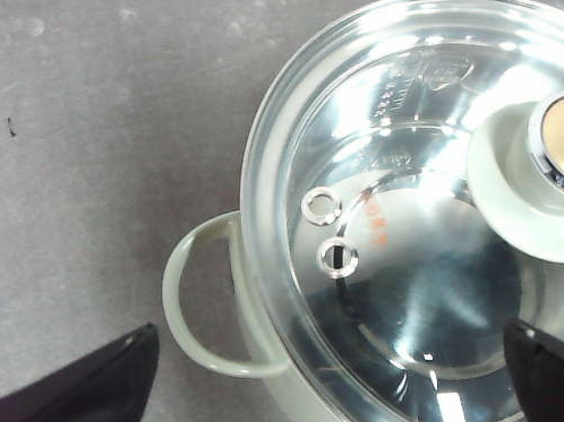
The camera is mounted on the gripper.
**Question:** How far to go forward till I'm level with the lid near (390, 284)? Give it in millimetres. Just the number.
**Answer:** 181

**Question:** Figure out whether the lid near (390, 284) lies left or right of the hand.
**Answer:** right

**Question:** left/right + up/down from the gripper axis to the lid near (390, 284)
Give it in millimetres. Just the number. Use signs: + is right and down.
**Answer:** 37, 74

